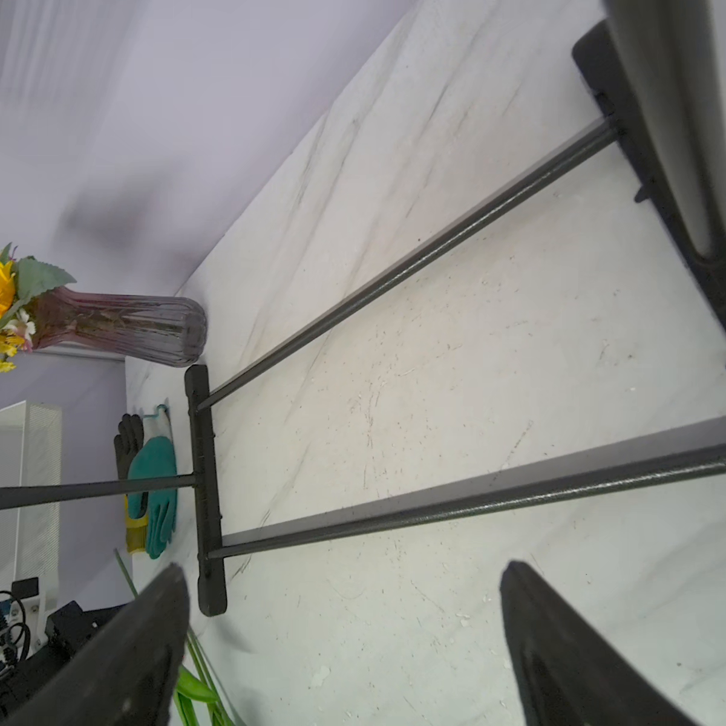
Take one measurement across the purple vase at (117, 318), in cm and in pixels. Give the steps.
Physical size: about 7.4 cm
Edge pixels: (113, 351), (120, 295)
Size in the image = sqrt((120 - 113)^2 + (351 - 295)^2) = 56 px
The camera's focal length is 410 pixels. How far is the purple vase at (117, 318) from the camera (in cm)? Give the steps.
Distance from the camera = focal length * physical size / size in the image = 410 * 7.4 / 56 = 54.2 cm
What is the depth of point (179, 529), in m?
0.631
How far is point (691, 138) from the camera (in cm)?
11.6
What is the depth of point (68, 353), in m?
0.851
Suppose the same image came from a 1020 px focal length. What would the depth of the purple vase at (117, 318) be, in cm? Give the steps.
Distance from the camera = focal length * physical size / size in the image = 1020 * 7.4 / 56 = 134.8 cm
